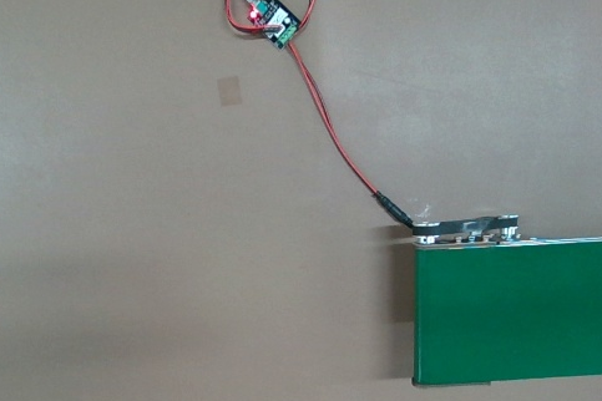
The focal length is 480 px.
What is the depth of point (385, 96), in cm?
53.3
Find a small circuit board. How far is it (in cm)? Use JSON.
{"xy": [268, 13], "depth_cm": 51.0}
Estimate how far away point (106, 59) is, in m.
0.526
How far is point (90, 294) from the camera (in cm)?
57.4
